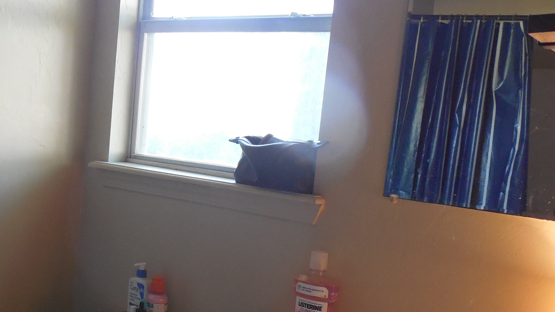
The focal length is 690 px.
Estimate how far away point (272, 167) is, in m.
1.858
